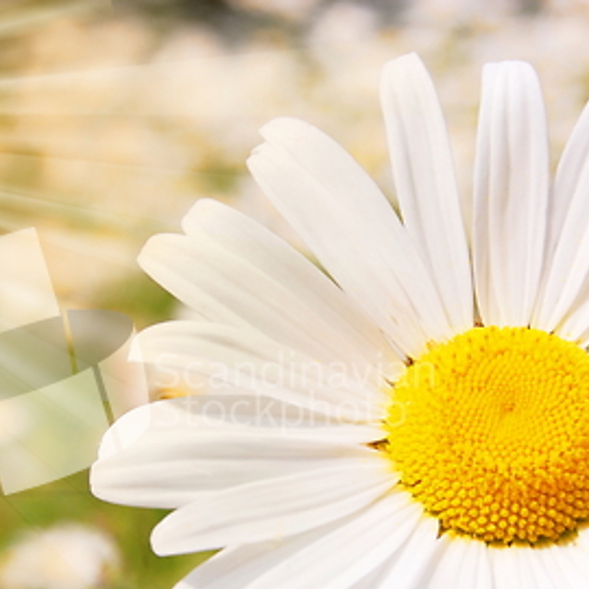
how big is the large white petal near [210, 448] lengthwise
[centimetres] Tell me briefly.
Around 1.9 centimetres long.

What width must the gripper clear to close on the large white petal near [210, 448] in centimetres? Tell me briefly.
Best guess: 0.7 centimetres.

How far is the large white petal near [210, 448] from the yellow pollen disc near [509, 435] in centimetres? Tell me briefly.
2.2 centimetres or so.

